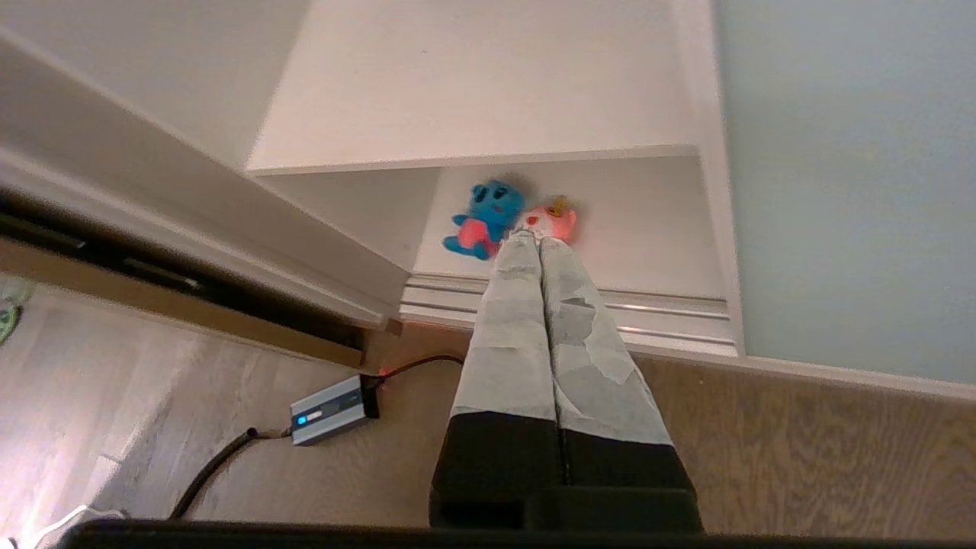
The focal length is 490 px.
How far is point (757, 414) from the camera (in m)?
0.814
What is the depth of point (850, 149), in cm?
26.8
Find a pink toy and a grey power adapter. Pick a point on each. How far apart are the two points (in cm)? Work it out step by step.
Pink toy: pixel (547, 222), depth ≈ 92.1 cm
Grey power adapter: pixel (333, 410), depth ≈ 113.3 cm
Gap across the image ≈ 62.3 cm
Depth gap = 113.3 − 92.1 = 21.2 cm
Distance = √(gap across the image² + depth gap²) = √(62.3² + 21.2²) = 65.8 cm
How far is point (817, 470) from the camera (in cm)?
75.5
